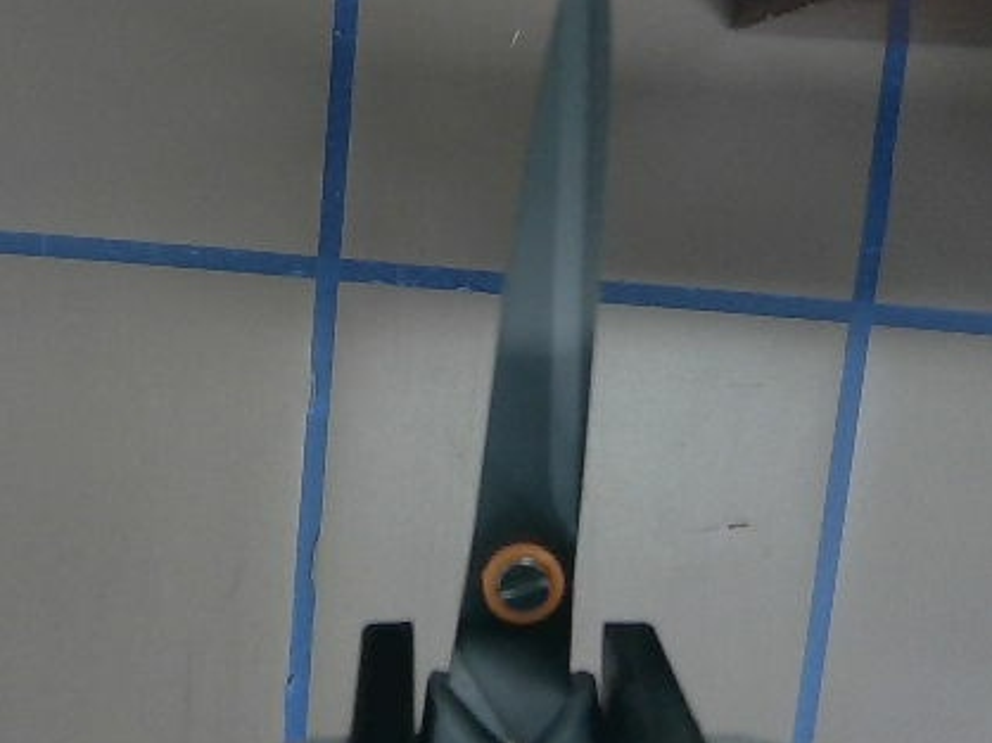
> What's the end-to-end length of the blade?
(1) 9.3 centimetres
(2) 5.2 centimetres
1
> From this vantage point, how far off is the blade?
(1) 44.9 centimetres
(2) 25.2 centimetres
(3) 14.2 centimetres
3
> Could you tell me the width of the blade (cm)?
1.2 centimetres
